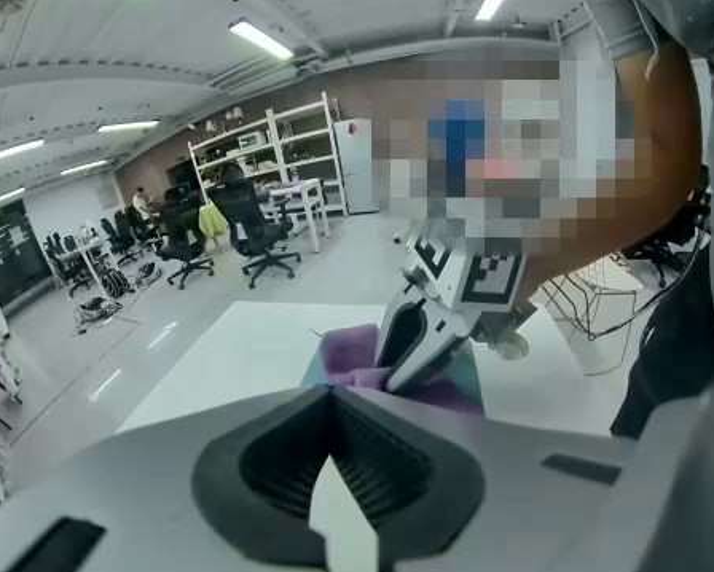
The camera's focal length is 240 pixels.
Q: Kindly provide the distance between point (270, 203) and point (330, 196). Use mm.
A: 1618 mm
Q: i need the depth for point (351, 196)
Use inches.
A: 151.1 in
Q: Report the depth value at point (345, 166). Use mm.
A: 3574 mm
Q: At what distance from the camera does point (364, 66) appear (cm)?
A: 309.7 cm
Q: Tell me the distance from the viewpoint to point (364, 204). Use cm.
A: 388.1 cm
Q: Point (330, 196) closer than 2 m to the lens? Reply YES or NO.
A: NO
